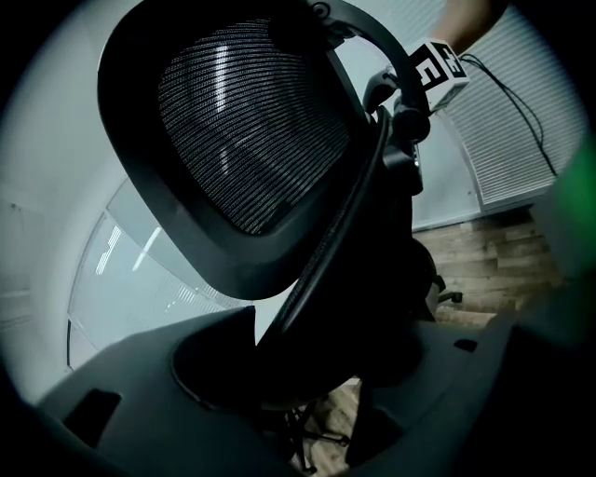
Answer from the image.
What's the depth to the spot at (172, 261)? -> 874 millimetres
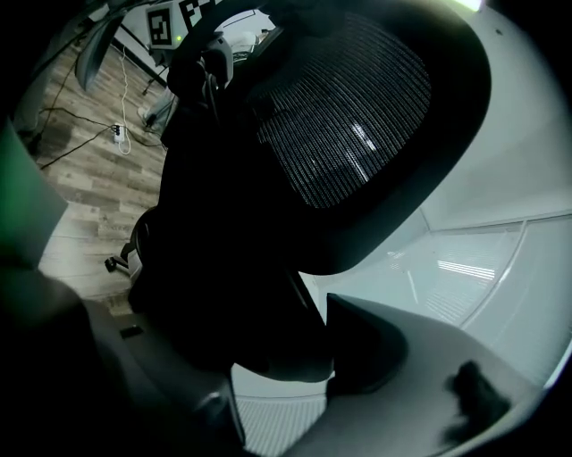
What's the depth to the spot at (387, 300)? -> 709 millimetres
